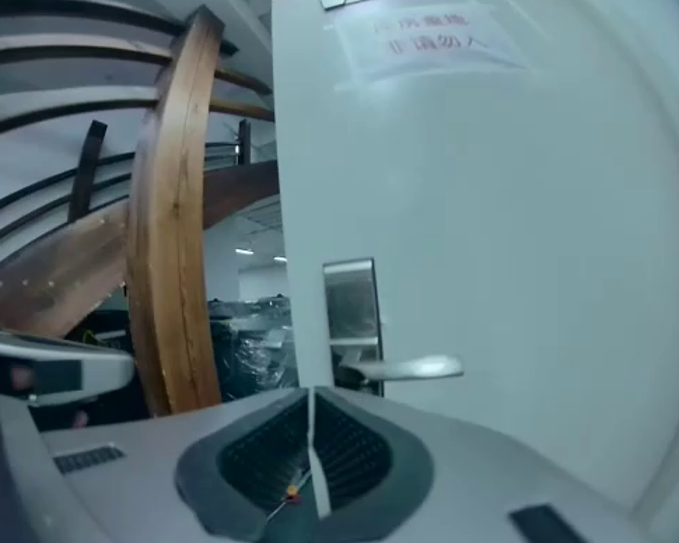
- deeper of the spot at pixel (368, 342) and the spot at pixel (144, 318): The spot at pixel (144, 318).
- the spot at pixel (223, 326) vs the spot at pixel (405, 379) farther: The spot at pixel (223, 326).
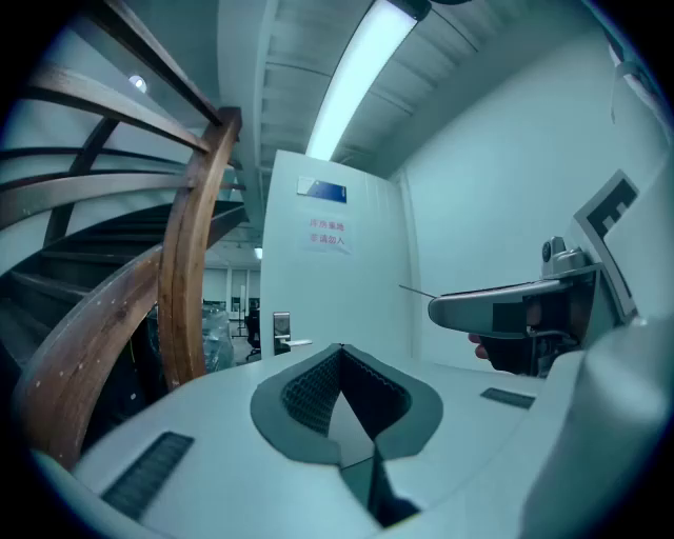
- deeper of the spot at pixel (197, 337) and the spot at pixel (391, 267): The spot at pixel (391, 267).
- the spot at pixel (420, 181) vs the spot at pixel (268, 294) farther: The spot at pixel (420, 181).
